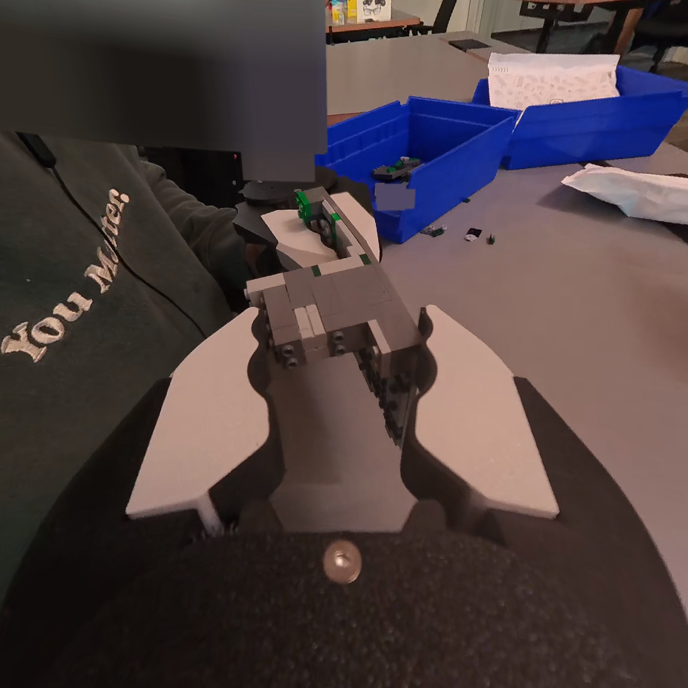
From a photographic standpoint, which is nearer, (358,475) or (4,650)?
(4,650)

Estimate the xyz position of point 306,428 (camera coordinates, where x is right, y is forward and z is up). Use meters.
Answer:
(-0.032, 0.280, -0.070)

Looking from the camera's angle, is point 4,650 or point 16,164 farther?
point 16,164

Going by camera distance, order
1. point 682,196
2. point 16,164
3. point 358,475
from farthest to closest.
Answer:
point 682,196 > point 358,475 > point 16,164

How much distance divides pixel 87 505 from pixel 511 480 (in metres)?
0.08

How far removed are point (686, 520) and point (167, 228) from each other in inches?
16.78

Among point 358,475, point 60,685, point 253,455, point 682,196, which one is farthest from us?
point 682,196

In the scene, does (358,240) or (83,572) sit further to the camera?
(358,240)

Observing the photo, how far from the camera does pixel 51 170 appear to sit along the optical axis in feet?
0.59

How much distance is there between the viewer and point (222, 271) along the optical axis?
1.157 ft

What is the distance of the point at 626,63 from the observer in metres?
3.41

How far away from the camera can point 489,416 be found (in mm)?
80

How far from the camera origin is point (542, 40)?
9.998 ft

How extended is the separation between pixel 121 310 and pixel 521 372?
0.32 meters

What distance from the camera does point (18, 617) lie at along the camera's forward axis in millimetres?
49

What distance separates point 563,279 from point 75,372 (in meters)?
0.45

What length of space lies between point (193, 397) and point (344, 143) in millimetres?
564

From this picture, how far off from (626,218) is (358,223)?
1.572 feet

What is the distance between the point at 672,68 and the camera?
12.128 ft

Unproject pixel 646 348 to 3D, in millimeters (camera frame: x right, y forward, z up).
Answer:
(284, 310, -3)

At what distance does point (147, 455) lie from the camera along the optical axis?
0.231 ft

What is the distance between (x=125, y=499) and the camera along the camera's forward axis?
0.205 ft

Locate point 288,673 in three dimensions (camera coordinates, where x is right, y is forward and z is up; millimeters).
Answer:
(-7, 41, -39)
